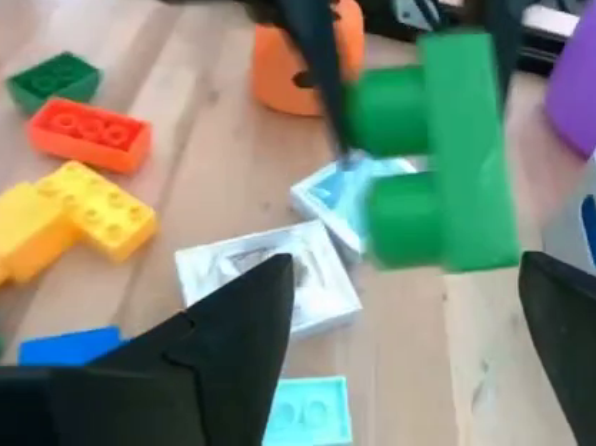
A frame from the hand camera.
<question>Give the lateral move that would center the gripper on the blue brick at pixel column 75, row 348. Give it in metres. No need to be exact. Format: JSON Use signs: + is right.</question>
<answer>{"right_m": -0.14}</answer>
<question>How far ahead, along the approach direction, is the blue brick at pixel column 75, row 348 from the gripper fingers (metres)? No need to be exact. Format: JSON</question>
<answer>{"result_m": 0.07}</answer>
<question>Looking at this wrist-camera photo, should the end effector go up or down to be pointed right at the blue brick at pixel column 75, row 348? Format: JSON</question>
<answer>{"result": "down"}</answer>
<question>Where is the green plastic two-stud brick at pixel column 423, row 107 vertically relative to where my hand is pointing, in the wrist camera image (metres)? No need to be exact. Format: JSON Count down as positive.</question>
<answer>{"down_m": -0.03}</answer>
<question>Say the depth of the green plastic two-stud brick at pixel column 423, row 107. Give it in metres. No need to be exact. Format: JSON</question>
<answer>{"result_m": 0.12}</answer>
